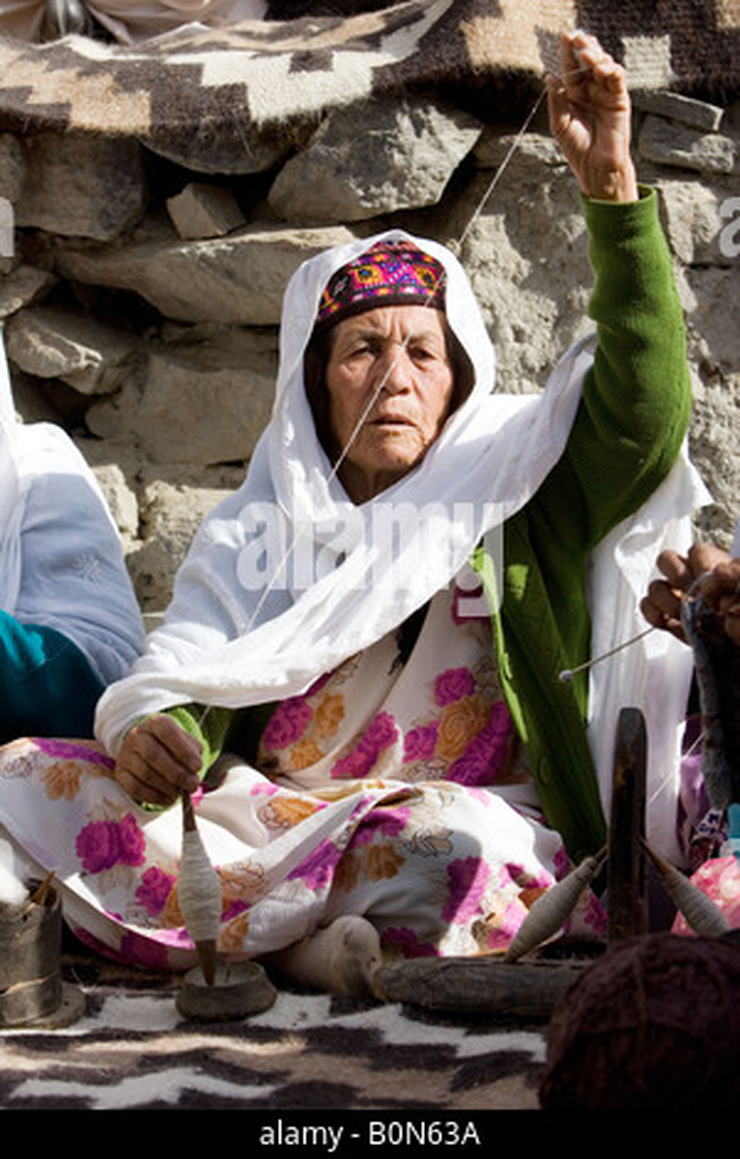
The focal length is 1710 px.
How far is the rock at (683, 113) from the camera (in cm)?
398.6
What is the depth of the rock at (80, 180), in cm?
416.4
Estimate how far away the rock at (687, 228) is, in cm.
402.0
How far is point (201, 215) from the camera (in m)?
4.172
